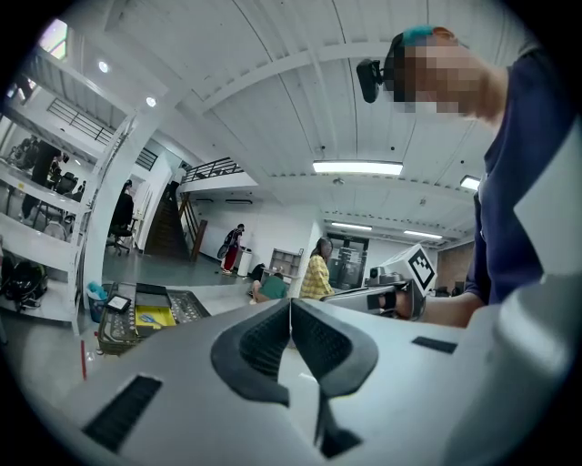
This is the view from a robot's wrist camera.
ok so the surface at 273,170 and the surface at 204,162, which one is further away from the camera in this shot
the surface at 204,162
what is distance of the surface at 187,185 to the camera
around 4.42 metres
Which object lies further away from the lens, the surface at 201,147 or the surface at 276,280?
the surface at 201,147
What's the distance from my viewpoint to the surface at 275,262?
around 3.66 metres
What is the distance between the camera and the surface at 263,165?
around 2.60 metres
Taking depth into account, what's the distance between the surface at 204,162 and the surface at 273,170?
around 5.68 metres
